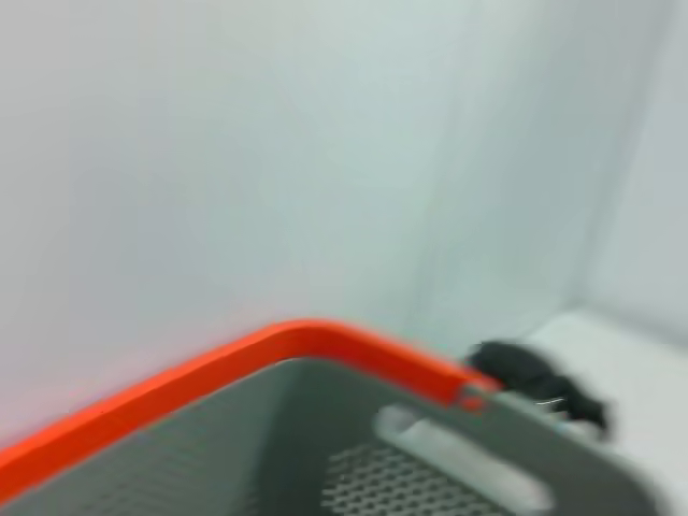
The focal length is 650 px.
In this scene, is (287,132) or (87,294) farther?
(287,132)

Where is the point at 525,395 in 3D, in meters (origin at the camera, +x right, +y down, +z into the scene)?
(0.145, 0.103, 0.509)

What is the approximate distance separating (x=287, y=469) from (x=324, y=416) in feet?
0.166

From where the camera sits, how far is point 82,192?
0.293 meters

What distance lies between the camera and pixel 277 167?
378mm

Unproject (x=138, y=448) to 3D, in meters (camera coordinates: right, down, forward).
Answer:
(-0.107, 0.100, 0.355)

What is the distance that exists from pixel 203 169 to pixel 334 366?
15.9 centimetres

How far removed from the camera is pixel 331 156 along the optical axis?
0.410m

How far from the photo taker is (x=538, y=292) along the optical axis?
2.592 ft

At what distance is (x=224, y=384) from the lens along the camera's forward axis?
390 mm

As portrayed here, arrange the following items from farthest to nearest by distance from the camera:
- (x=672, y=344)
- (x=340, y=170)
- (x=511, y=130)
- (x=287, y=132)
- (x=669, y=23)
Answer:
(x=672, y=344), (x=669, y=23), (x=511, y=130), (x=340, y=170), (x=287, y=132)

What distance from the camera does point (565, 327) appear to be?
841 mm

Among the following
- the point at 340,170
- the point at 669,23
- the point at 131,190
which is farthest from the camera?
the point at 669,23

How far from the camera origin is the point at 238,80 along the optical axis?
33.2cm

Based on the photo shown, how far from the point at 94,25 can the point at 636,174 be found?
2.307 feet

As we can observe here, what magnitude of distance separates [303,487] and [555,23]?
1.415ft

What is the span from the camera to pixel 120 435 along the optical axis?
34.2cm

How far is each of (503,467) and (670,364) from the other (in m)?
0.329

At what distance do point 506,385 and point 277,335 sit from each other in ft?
0.675

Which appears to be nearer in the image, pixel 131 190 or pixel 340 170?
pixel 131 190

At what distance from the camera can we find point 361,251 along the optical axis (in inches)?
18.74

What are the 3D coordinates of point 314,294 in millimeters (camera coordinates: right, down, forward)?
(-16, 22, 452)

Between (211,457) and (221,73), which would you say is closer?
(221,73)
